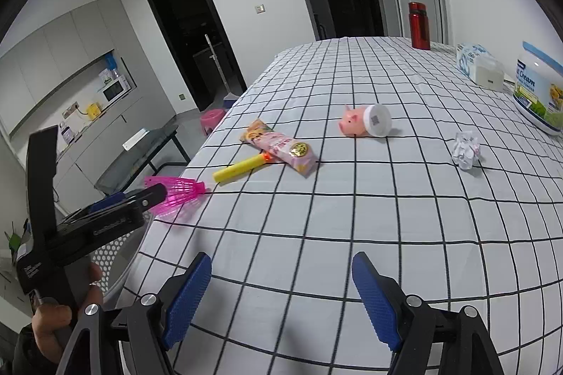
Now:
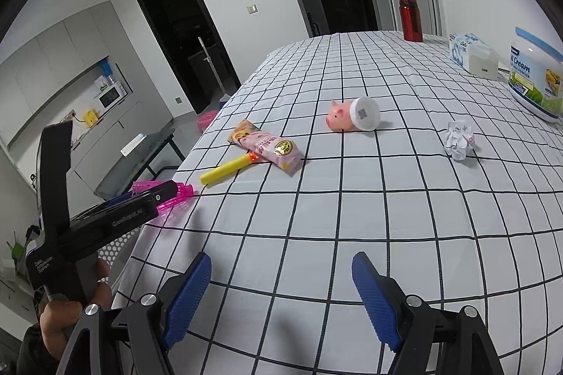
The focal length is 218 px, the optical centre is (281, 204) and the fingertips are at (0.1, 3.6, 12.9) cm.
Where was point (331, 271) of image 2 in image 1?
[347, 271]
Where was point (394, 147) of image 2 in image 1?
[404, 154]
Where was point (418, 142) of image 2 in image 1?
[427, 150]
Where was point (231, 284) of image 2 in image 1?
[247, 282]
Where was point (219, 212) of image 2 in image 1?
[233, 210]
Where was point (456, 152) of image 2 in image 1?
[463, 162]
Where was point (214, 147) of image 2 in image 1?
[225, 145]
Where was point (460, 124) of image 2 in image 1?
[467, 135]
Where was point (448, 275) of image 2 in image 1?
[455, 277]
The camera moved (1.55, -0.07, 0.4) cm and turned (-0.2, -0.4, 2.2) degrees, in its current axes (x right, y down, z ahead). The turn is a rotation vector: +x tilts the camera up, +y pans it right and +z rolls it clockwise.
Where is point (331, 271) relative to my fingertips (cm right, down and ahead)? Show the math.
Match in image 1: (347, 271)
Lens distortion: too large to triangulate
Depth ≈ 14.2 cm
Right of the camera ≈ 3.4 cm
Down from the camera ≈ 4.6 cm
From the fingertips = (right, down, depth) - fingertips = (3.4, 4.6, 14.2) - (0.1, 3.6, 12.9) = (3.3, 1.0, 1.3) cm
Would closing now pinch that exact spot? maybe
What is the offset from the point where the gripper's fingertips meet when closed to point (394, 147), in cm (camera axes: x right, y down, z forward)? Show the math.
Match in image 1: (404, 154)
Lens distortion: too large to triangulate
Depth ≈ 19.8 cm
Right of the camera ≈ 11.6 cm
Down from the camera ≈ -5.9 cm
From the fingertips = (right, down, depth) - fingertips = (11.6, -5.9, 19.8) - (0.1, 3.6, 12.9) = (11.5, -9.5, 6.9) cm
Would closing now pinch that exact spot? no
